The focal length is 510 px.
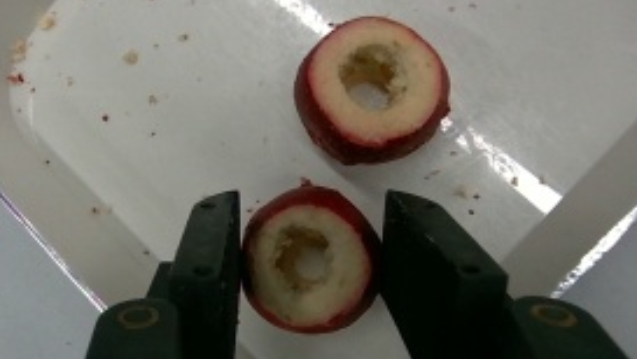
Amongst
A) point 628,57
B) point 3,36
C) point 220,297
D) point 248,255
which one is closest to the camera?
point 220,297

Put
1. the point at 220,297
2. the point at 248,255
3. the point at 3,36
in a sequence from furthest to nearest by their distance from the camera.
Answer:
the point at 3,36, the point at 248,255, the point at 220,297

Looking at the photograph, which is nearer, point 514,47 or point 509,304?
point 509,304

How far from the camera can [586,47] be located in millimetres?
114

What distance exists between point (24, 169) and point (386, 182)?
97 millimetres

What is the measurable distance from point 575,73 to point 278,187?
0.069m

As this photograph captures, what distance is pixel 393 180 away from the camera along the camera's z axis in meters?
0.119

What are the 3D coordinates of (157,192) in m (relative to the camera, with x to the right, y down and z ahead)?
(-0.042, 0.003, 0.129)

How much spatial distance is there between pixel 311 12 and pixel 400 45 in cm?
3.2

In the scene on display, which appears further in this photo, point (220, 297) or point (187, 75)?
point (187, 75)

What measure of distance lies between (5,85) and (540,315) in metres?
0.144

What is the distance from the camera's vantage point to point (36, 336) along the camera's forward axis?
0.443 feet

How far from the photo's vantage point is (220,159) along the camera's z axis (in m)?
0.126

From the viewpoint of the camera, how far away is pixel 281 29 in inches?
4.95

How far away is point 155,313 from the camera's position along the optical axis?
64 mm

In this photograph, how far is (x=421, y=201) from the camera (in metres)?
0.090

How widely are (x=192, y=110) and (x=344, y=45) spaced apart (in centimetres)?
4.6

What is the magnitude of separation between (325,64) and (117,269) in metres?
0.075

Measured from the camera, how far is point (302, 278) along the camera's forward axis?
0.087 metres

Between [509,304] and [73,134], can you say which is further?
[73,134]

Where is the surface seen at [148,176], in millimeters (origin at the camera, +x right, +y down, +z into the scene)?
(-45, -1, 130)

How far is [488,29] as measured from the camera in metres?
0.118

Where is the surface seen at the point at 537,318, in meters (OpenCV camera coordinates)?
(0.027, 0.017, 0.066)
